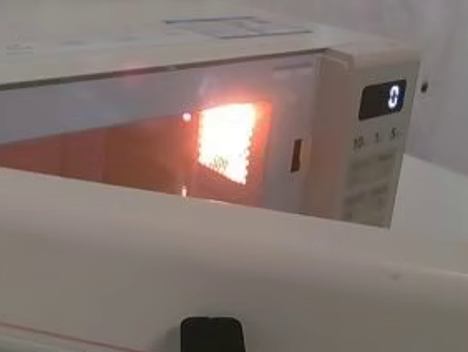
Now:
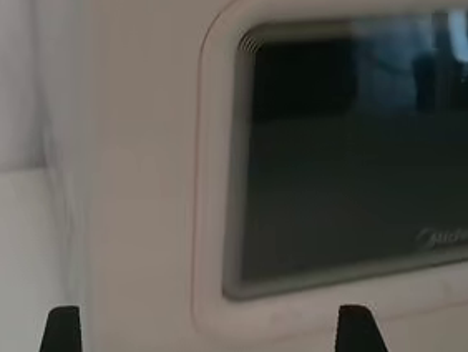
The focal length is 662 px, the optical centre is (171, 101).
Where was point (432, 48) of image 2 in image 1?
hidden
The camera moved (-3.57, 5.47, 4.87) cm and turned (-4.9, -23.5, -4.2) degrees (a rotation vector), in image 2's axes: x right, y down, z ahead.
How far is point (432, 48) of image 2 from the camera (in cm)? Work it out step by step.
Match in image 1: hidden, so can't triangulate
Estimated depth ≈ 25.8 cm
